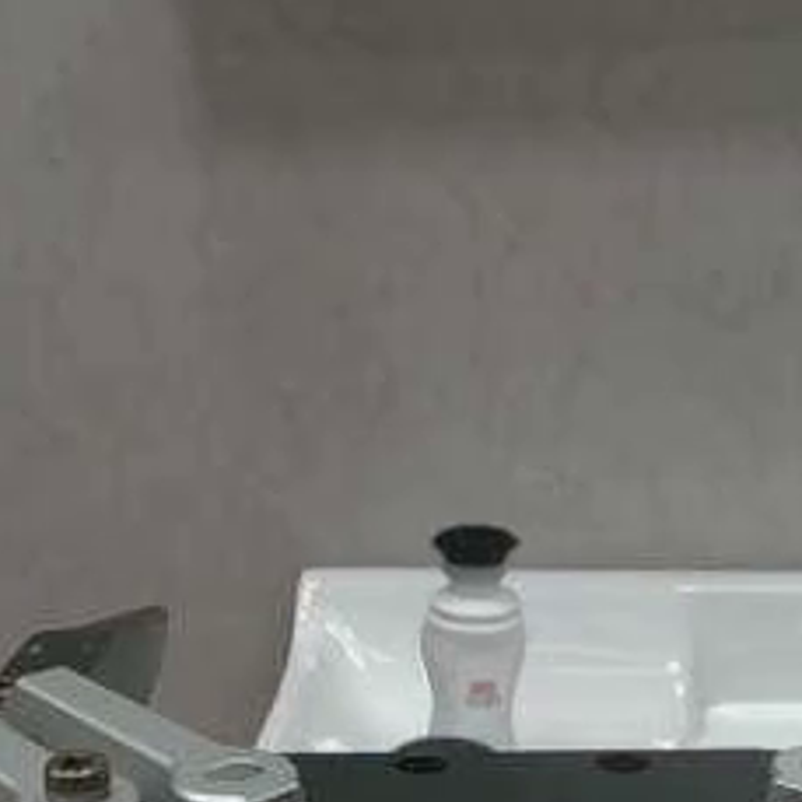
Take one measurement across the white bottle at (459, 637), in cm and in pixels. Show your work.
Physical span ≈ 4.1 cm
Opposite edges: (422, 637), (523, 637)
Span in pixels = 523 - 422 = 101 px
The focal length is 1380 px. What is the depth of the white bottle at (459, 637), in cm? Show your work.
Distance from the camera = focal length · physical span / span in pixels = 1380 · 4.1 / 101 = 56.0 cm
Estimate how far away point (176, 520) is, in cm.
79.0
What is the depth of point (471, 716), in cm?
55.8
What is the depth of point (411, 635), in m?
0.745
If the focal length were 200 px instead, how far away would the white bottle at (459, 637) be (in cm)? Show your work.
Distance from the camera = focal length · physical span / span in pixels = 200 · 4.1 / 101 = 8.1 cm
